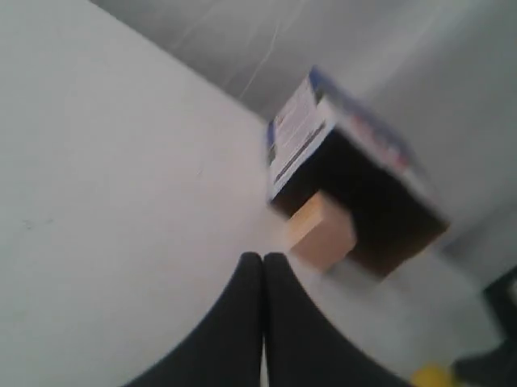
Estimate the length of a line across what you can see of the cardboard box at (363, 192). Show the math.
Physical size ≈ 33.7 cm
Edges: (273, 120), (428, 243)
Size in the image = sqrt((428 - 273)^2 + (243 - 120)^2) = 198 px
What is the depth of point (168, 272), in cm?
35.4
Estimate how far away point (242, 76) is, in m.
0.813
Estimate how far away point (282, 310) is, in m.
0.084
